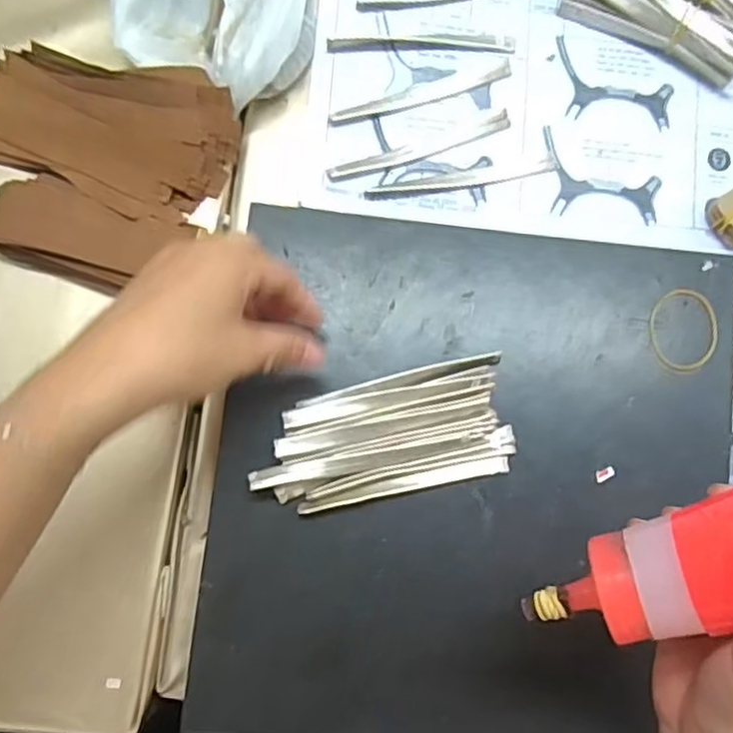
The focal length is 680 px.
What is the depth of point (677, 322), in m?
0.41
